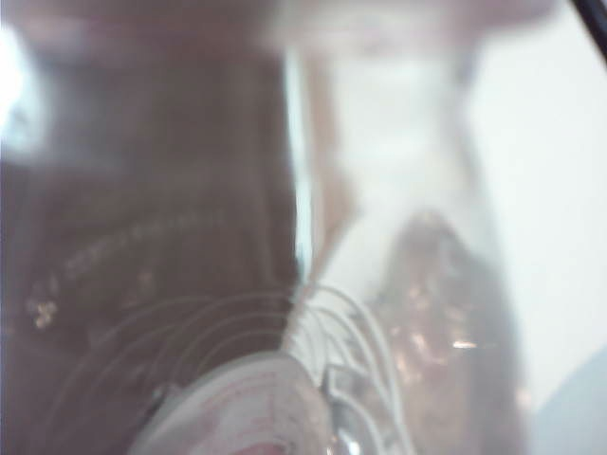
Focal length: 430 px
Q: Depth estimate for pixel <559, 269>, please.
Options: 3 inches | 6 inches
A: 6 inches
Q: the depth at pixel <559, 101>?
Options: 4 inches | 6 inches | 2 inches | 12 inches
A: 6 inches
Q: Which lies at the greater depth: pixel <478, 237> or pixel <586, 259>?
Options: pixel <586, 259> | pixel <478, 237>
A: pixel <478, 237>
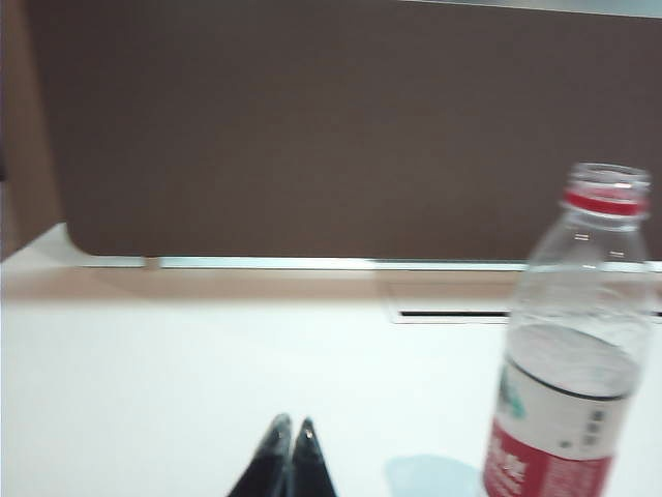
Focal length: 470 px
Q: Depth estimate for pixel <523, 227>, please.
Options: 41 inches | 26 inches
A: 26 inches
Q: the depth at pixel <180, 356>?
Options: 34 inches | 18 inches
A: 18 inches
Q: Which lies at the greater depth: pixel <84, 380> or pixel <218, 159>?
Options: pixel <84, 380> | pixel <218, 159>
A: pixel <218, 159>
